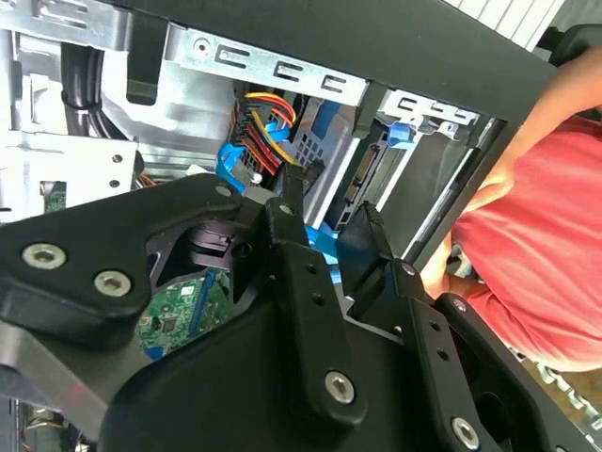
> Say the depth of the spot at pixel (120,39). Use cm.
About 10.4 centimetres
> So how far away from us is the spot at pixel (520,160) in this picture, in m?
About 0.668 metres
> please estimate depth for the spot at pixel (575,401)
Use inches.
About 85.0 inches
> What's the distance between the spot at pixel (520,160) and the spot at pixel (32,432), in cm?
About 78.8 centimetres
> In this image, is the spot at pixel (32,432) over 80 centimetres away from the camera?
No
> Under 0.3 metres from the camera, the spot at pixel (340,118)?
Yes
